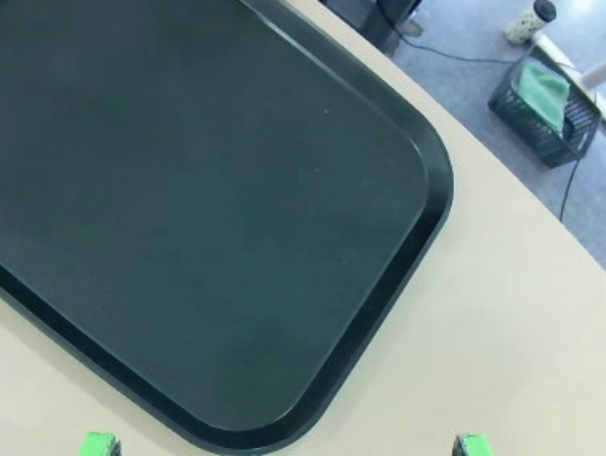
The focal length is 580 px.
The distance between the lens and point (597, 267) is four hundred forty-nine millimetres.
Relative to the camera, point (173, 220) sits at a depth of three hundred forty-one millimetres.
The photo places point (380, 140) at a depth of four hundred millimetres.
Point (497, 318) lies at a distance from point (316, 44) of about two hundred thirty-four millimetres.
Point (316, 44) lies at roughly three hundred ninety-six millimetres from the camera.
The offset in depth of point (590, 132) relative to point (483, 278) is one thousand one hundred fifty-two millimetres.
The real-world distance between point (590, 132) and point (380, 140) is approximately one thousand four hundred twenty-three millimetres.
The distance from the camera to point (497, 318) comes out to four hundred two millimetres.
